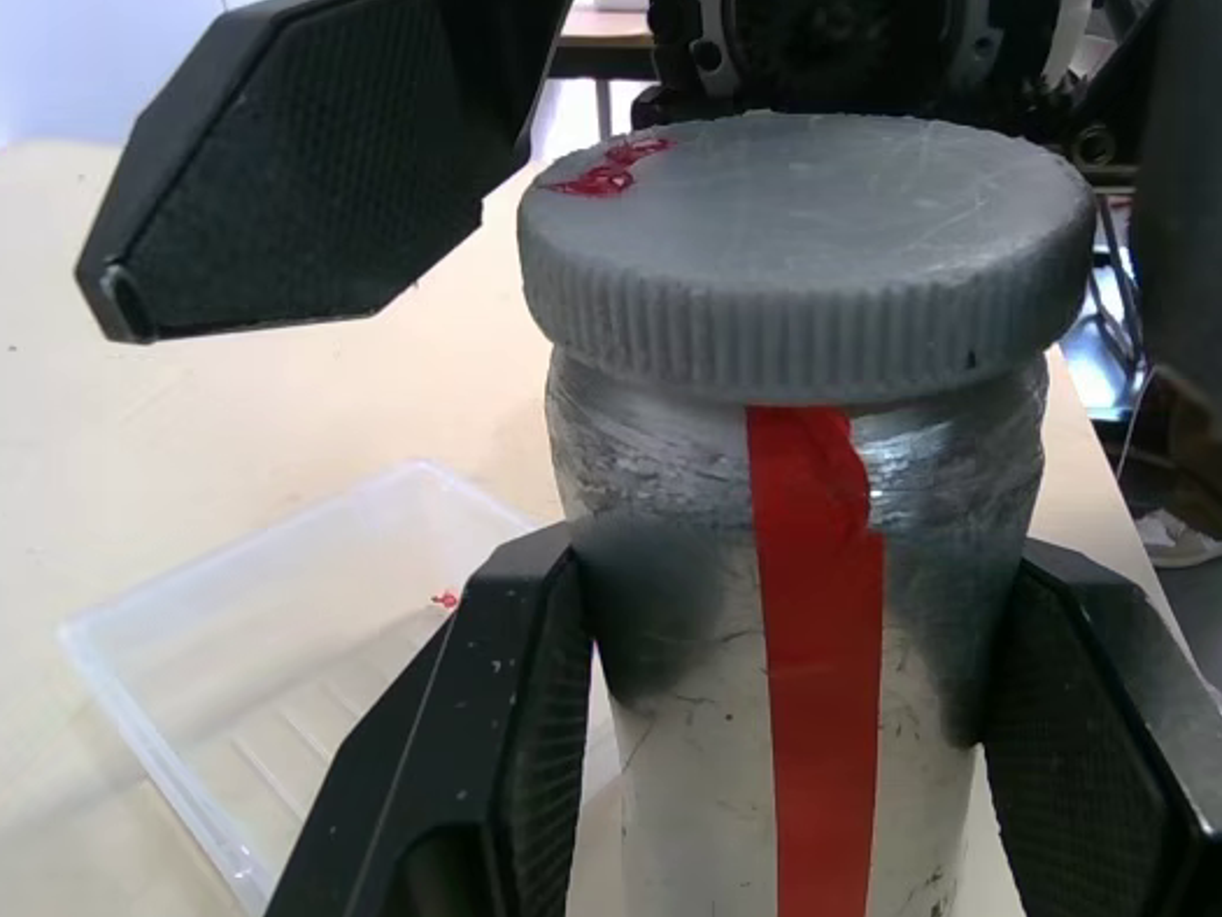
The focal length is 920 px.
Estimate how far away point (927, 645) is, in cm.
7.6
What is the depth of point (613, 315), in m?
0.065
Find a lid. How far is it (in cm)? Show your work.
Pixel: (801, 252)
Edge pixels: (524, 259), (1088, 259)
Apparent size = 1088 - 524 = 564 px
Real size ~ 4.3 cm
Depth = focal length * real size / apparent size = 920 * 4.3 / 564 = 7.0 cm
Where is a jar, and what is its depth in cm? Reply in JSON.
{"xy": [797, 724], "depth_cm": 7.8}
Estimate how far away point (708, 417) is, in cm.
6.7
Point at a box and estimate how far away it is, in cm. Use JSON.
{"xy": [250, 676], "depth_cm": 26.9}
